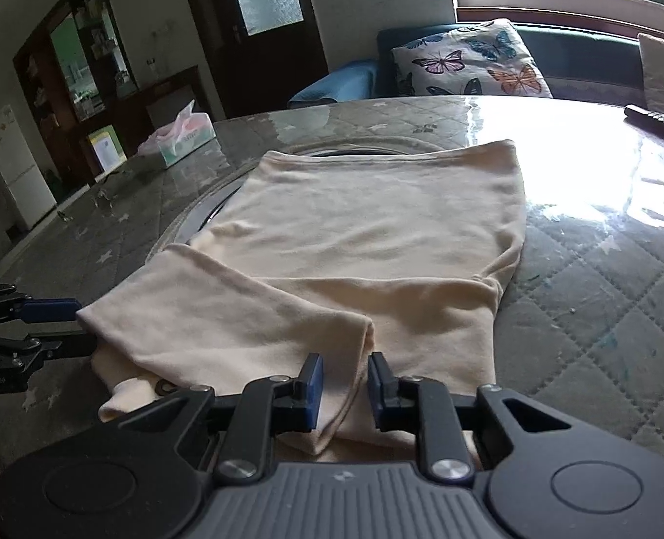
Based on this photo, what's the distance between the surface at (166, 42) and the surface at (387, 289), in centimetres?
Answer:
275 cm
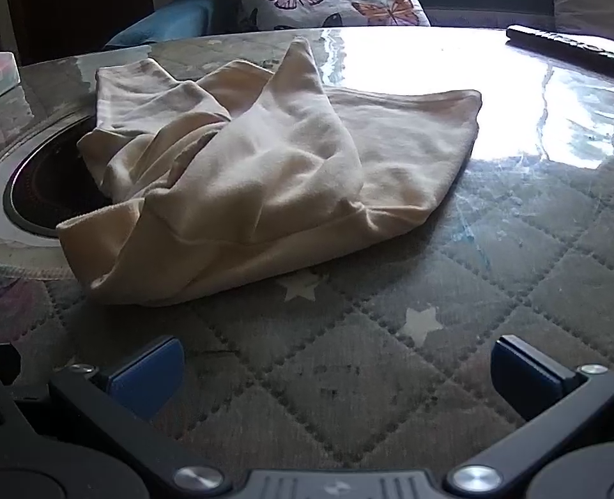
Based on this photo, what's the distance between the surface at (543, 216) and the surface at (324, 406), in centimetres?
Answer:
17 cm
